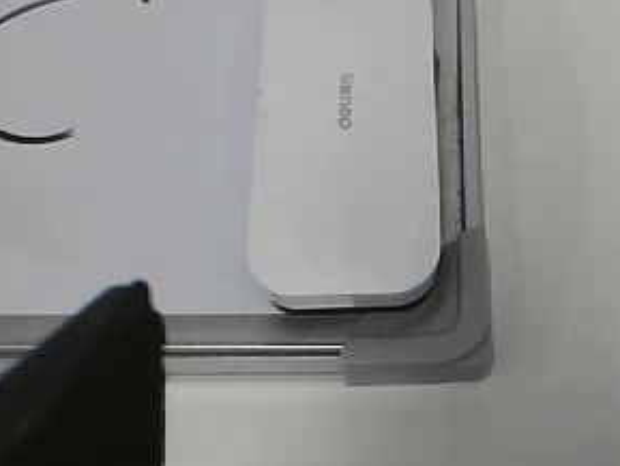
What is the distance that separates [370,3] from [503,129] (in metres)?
0.07

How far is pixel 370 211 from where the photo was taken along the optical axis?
33.7cm

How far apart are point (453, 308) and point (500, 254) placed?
33mm

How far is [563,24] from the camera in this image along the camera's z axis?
398mm

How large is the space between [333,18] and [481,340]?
132mm

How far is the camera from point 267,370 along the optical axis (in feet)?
1.10

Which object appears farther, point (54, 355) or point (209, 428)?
point (209, 428)

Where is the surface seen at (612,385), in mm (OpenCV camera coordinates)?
(93, 47, 324)

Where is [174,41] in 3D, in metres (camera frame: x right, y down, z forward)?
(-0.051, -0.073, 0.406)

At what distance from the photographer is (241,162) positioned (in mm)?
375

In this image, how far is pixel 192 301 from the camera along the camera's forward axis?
35.0cm

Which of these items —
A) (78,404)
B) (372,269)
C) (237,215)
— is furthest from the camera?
(237,215)

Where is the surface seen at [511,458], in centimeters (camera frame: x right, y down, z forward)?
(6.0, 6.7, 31.6)

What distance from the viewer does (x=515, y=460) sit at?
31.6cm

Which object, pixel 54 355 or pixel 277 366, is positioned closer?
pixel 54 355

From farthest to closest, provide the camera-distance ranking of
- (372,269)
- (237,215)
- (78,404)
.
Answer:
(237,215)
(372,269)
(78,404)

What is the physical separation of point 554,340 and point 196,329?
0.370ft

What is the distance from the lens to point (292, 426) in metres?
0.33

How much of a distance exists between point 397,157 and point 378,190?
1.4cm

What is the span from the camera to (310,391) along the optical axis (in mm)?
334

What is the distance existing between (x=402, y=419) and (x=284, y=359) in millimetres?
41

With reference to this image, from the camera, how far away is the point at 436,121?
1.154 ft

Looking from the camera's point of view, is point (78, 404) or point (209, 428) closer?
point (78, 404)
